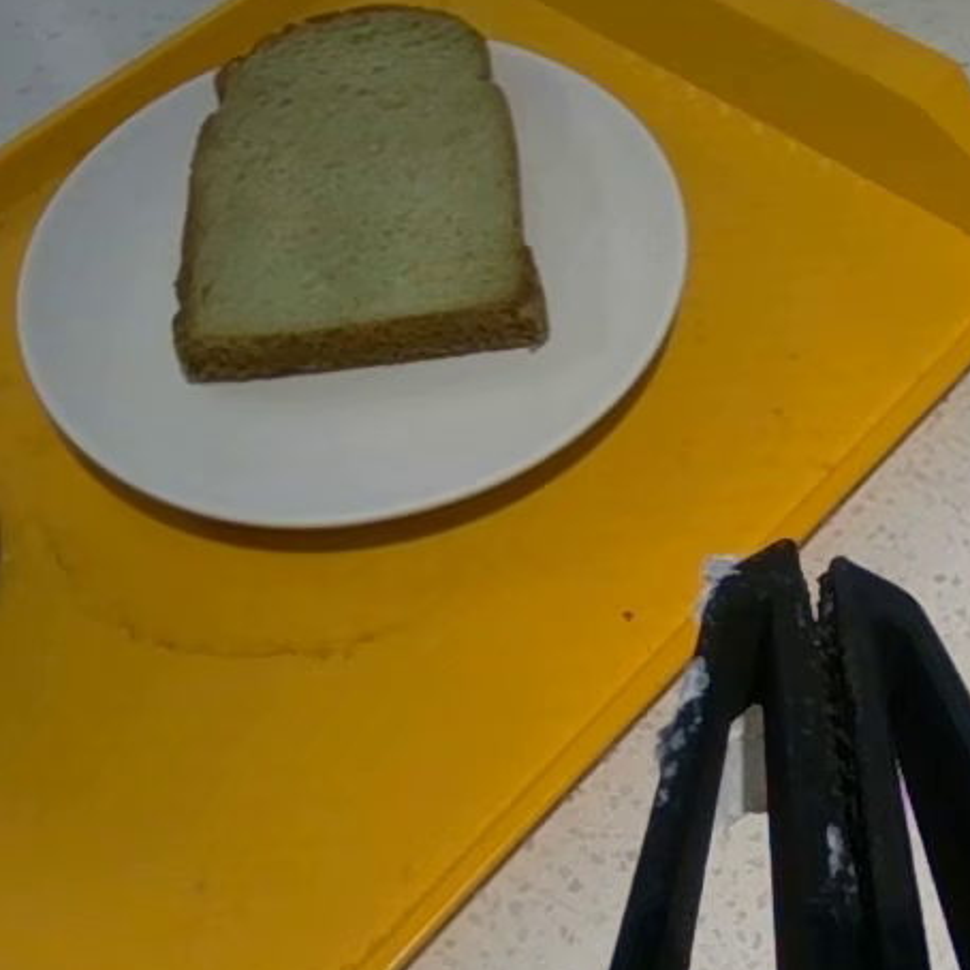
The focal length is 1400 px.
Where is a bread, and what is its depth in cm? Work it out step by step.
Pixel: (357, 193)
Endpoints: (186, 210), (521, 166)
Size in the image = sqrt((521 - 186)**2 + (210 - 166)**2) = 338 px
True size ~ 10.3 cm
Depth = focal length * true size / size in the image = 1400 * 10.3 / 338 = 42.7 cm
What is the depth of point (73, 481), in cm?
40.7
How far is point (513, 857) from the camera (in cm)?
35.0
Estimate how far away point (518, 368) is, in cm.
41.5
